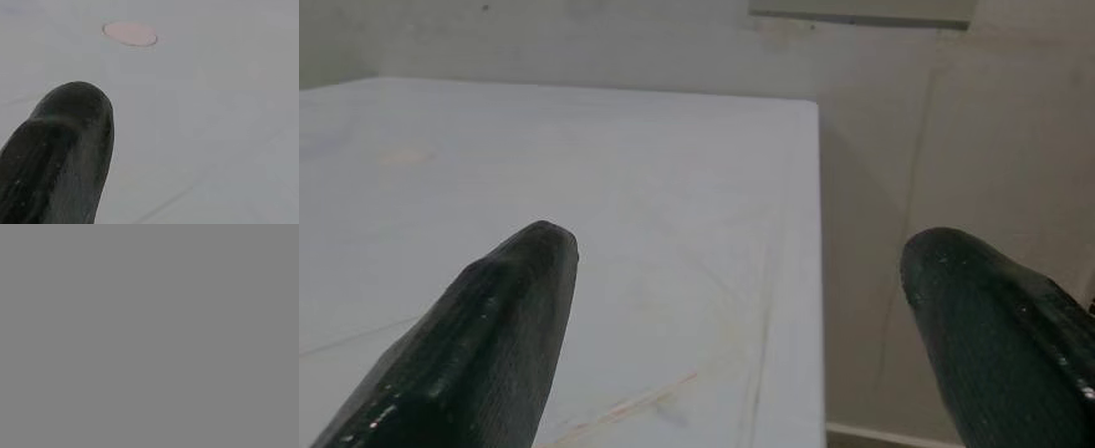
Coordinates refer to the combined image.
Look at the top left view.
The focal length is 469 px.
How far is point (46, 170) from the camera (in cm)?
6.6
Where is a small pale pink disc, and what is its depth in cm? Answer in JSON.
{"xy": [128, 32], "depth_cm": 42.5}
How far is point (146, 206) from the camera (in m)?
0.236
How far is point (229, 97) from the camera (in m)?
0.368
